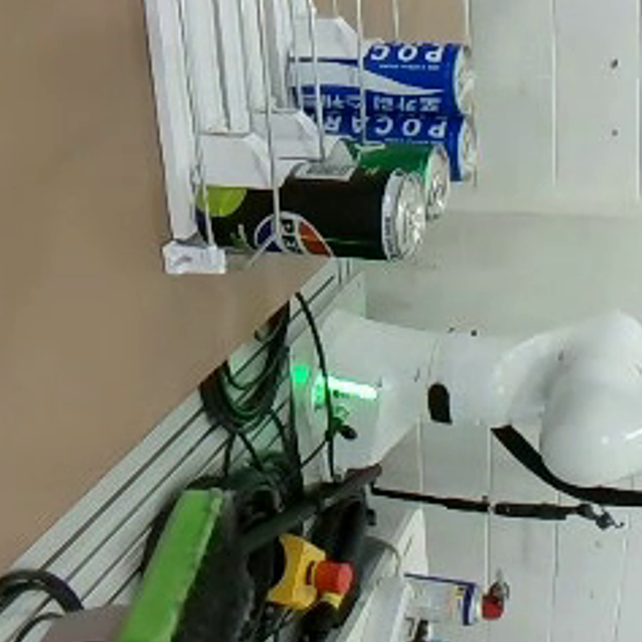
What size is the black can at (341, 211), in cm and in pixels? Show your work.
True size ~ 13.5 cm
Edge pixels: (201, 211), (423, 211)
Size in the image = 423 - 201 = 222 px
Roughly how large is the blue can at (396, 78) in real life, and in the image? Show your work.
True size ~ 13.5 cm
Edge pixels: (291, 78), (472, 78)
Size in the image = 472 - 291 = 181 px
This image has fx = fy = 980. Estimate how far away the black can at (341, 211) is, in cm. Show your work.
Depth = focal length * true size / size in the image = 980 * 13.5 / 222 = 59.6 cm
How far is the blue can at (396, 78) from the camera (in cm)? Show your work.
Depth = focal length * true size / size in the image = 980 * 13.5 / 181 = 73.1 cm
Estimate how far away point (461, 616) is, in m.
1.326
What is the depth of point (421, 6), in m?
1.039
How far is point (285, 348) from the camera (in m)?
1.088
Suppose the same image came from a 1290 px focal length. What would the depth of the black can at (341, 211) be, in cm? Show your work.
Depth = focal length * true size / size in the image = 1290 * 13.5 / 222 = 78.4 cm
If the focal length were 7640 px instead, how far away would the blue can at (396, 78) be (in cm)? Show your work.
Depth = focal length * true size / size in the image = 7640 * 13.5 / 181 = 569.8 cm
